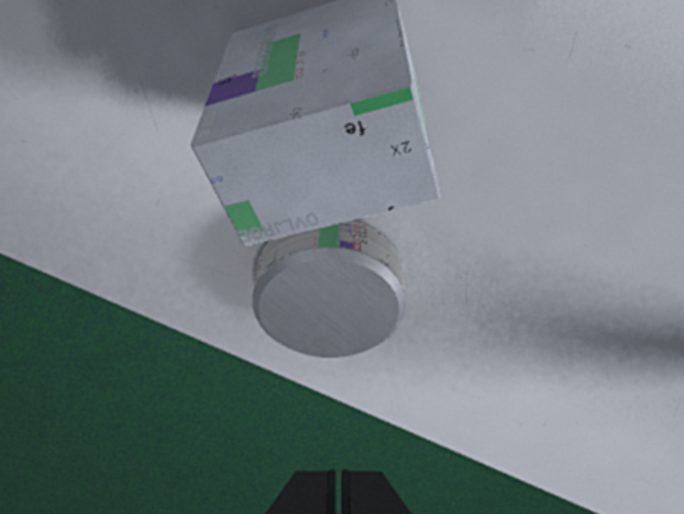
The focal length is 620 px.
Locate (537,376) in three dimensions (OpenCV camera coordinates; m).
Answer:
(0.136, 0.083, 0.429)

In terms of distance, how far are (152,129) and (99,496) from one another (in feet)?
7.472

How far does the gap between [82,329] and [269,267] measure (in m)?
1.496

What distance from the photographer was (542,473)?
0.512 meters

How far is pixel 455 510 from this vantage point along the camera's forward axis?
2.284 meters

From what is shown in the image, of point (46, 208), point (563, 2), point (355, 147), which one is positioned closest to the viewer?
point (355, 147)

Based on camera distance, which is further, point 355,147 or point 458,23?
point 458,23

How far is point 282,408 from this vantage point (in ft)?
6.169

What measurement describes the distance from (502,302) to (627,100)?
14.0 cm

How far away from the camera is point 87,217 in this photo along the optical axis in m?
0.340

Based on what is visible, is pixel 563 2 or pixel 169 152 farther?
pixel 169 152

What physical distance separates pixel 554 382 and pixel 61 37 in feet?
1.210

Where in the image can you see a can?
[329, 290]

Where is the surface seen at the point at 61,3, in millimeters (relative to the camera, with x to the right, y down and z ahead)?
(-122, -110, 264)

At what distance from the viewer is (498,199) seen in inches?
13.04

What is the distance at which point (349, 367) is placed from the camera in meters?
0.424

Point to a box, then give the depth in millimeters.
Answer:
[317,120], 192 millimeters

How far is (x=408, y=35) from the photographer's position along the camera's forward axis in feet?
0.896

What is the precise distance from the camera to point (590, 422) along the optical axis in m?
0.464
